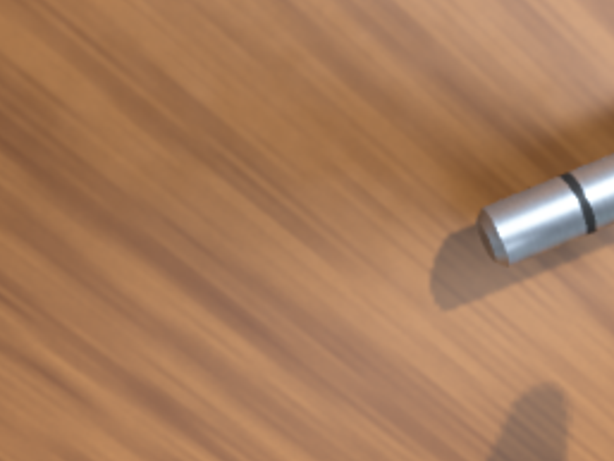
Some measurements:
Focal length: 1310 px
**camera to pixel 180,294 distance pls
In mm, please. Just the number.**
135

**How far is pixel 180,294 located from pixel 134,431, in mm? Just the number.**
17

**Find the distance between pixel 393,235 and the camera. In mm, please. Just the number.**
138

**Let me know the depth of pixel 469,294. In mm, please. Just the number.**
143

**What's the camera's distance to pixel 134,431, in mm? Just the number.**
141

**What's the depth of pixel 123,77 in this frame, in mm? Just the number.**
125

